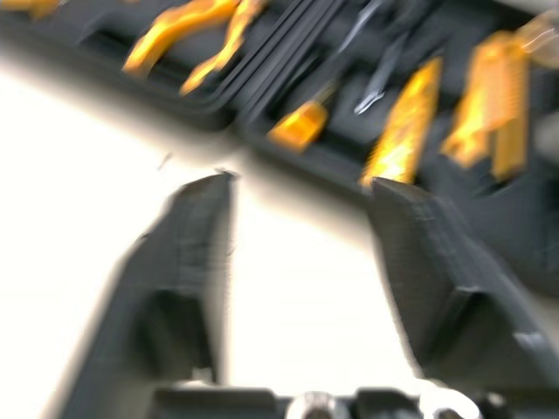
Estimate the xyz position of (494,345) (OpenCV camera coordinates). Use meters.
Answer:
(0.040, 0.025, 0.062)

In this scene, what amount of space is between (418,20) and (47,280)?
0.310 metres

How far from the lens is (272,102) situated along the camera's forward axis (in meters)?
0.222

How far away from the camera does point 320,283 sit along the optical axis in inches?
6.95

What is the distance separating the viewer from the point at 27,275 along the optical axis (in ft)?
0.548

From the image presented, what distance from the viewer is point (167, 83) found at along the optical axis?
0.734 feet

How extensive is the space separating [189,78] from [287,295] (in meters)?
0.157

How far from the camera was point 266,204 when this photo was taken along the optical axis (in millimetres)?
200

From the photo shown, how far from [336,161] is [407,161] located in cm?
4.1

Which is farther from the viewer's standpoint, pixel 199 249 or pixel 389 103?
pixel 389 103

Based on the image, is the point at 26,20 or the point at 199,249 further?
the point at 26,20

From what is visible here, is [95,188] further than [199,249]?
Yes

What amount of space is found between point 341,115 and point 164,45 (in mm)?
133

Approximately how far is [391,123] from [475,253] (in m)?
0.177

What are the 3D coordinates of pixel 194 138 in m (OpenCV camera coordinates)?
(-0.055, -0.046, 0.222)

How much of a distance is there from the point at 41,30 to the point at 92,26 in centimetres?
3.2

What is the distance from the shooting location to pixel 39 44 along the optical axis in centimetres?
23.0

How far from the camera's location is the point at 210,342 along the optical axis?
66 millimetres

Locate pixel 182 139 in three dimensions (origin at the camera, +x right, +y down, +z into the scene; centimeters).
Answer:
(-6.3, -4.5, 22.1)

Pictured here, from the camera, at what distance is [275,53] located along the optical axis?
0.779ft

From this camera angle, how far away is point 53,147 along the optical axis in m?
0.212
